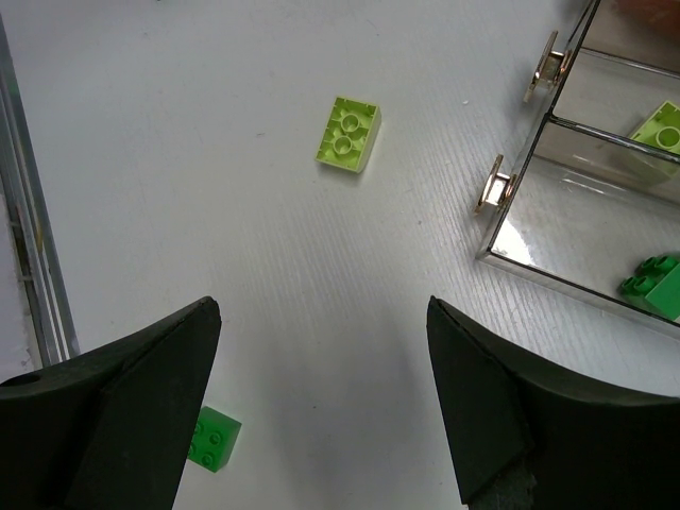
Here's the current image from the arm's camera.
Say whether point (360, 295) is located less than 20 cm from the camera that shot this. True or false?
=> False.
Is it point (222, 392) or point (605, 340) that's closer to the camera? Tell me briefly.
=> Closer: point (605, 340)
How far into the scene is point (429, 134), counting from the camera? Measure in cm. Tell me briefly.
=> 29.4 cm from the camera.
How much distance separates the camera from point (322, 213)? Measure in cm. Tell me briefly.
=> I'd estimate 30.6 cm.
